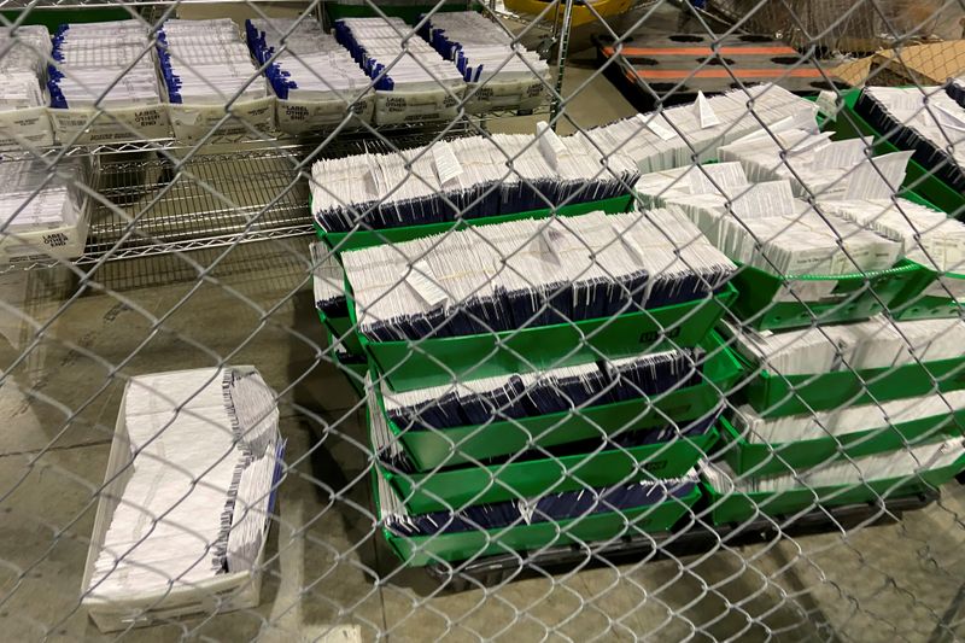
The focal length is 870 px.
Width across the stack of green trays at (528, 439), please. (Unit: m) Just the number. 0.56
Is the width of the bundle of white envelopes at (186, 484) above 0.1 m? yes
